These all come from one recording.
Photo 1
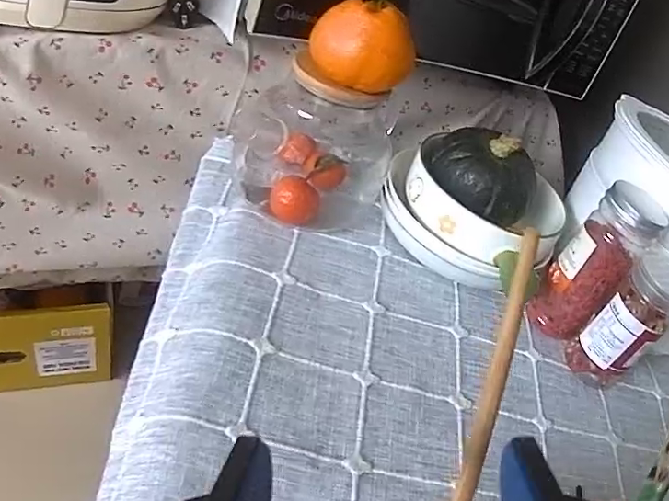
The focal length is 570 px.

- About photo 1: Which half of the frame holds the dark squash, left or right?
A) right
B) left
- A
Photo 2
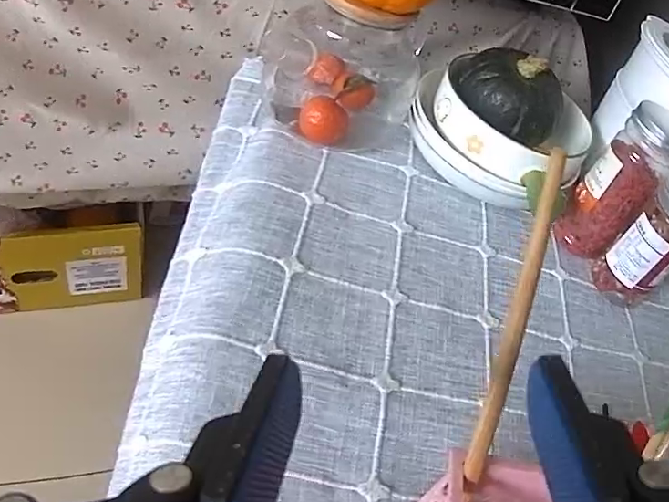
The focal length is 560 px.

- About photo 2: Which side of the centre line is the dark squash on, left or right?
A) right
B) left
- A
